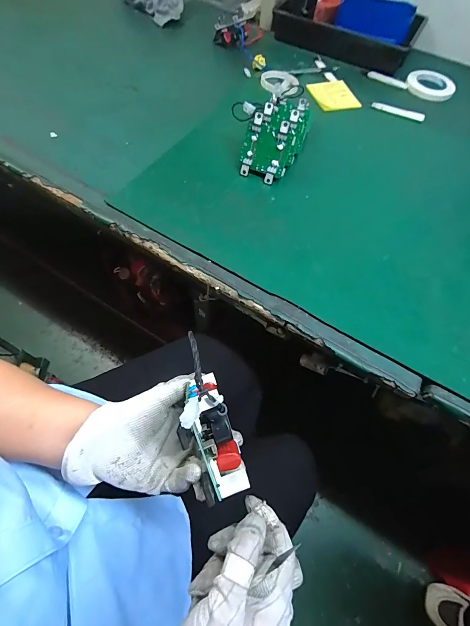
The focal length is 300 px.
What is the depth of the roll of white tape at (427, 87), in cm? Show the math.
Edges: (405, 80), (455, 92)
True span ≈ 12.9 cm
Span in the image = √((455 − 405)² + (92 − 80)²) = 51 px
Distance = focal length × true span / span in the image = 300 × 12.9 / 51 = 75.9 cm
